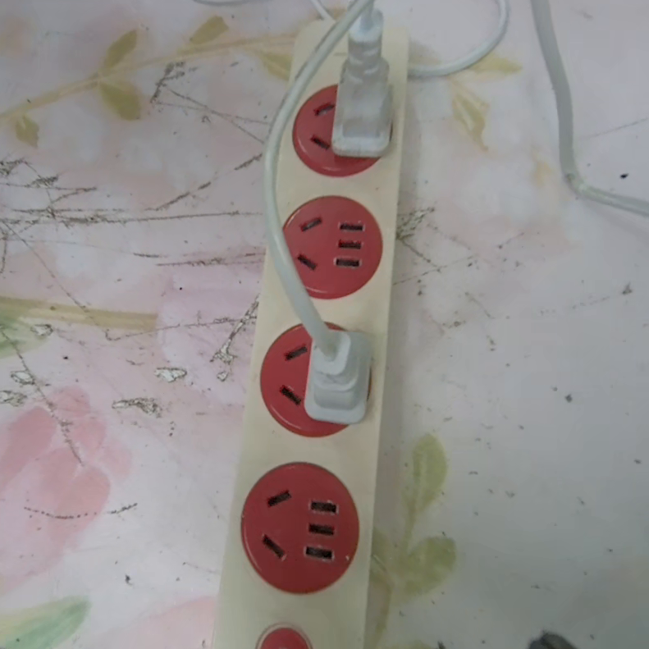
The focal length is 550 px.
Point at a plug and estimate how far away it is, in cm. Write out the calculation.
Location: (342, 363)
Edge pixels: (333, 422), (345, 330)
Size in pixels = sqrt((345 - 333)^2 + (422 - 330)^2) = 93 px
True size: about 2.9 cm
Depth = focal length * true size / size in pixels = 550 * 2.9 / 93 = 17.2 cm
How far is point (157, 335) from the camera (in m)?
0.23
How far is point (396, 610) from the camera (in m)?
0.19
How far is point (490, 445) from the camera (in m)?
0.20
